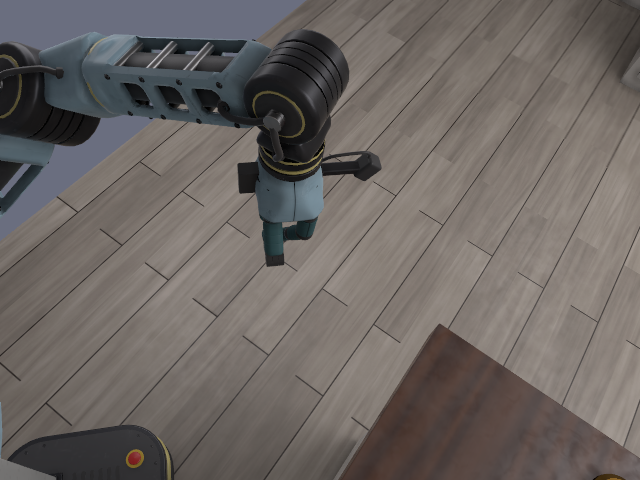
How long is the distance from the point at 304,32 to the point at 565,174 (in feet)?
7.80

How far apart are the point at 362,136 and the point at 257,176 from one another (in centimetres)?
201.2

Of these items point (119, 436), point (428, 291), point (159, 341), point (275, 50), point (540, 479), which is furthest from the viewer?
point (428, 291)

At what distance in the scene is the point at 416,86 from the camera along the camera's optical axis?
104.32 inches

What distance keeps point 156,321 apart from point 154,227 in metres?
0.40

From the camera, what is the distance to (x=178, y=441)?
66.81 inches

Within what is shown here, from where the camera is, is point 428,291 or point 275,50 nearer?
point 275,50

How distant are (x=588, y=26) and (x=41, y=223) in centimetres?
309.1

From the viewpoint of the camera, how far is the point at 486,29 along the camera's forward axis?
2943 mm

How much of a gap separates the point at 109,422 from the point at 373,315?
98.7 centimetres

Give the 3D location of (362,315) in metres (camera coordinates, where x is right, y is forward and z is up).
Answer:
(0.162, 1.989, -0.288)

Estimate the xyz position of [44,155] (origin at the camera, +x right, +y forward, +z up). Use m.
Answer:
(-0.306, 0.580, 0.094)

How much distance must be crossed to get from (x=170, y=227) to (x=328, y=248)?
2.096 ft

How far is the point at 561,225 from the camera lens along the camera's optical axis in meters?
2.31

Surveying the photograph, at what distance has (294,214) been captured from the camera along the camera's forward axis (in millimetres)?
496

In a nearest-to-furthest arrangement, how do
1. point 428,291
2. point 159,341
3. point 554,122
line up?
point 159,341
point 428,291
point 554,122

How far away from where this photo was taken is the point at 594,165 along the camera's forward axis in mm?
2512

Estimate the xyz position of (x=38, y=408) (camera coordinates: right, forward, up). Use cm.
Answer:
(-91.7, 170.0, -54.9)

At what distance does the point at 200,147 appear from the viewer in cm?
230.4

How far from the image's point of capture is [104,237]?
2034 millimetres

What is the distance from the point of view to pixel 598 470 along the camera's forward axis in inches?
34.94

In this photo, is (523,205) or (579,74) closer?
(523,205)

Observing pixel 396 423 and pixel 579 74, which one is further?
pixel 579 74
